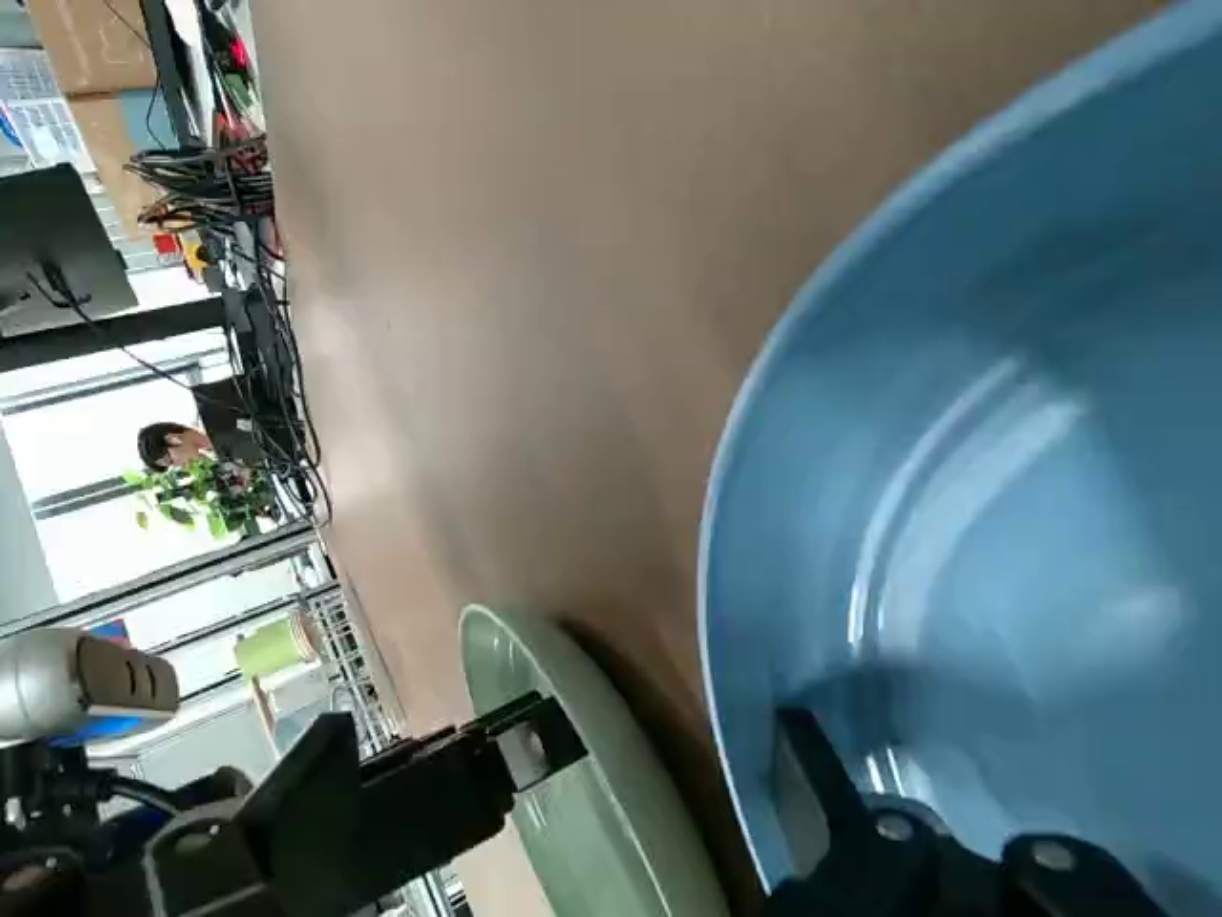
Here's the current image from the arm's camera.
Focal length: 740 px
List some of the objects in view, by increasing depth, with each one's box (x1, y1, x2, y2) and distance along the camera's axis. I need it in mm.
- green bowl: [460, 606, 727, 917], 327 mm
- black cable bundle: [124, 136, 275, 235], 609 mm
- black monitor: [0, 164, 137, 338], 833 mm
- black cable bundle: [229, 235, 332, 522], 1005 mm

